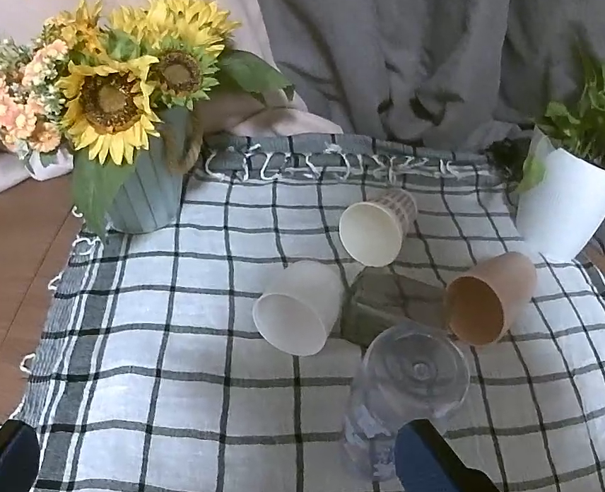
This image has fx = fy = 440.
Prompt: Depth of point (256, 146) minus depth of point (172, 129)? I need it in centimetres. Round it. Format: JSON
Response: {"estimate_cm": 18}

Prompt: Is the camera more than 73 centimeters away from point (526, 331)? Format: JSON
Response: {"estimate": false}

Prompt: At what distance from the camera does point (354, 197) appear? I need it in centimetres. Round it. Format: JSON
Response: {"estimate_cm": 58}

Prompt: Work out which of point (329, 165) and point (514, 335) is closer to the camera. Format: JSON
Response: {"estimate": "point (514, 335)"}

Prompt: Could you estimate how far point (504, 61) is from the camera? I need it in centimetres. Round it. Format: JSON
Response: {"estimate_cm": 57}

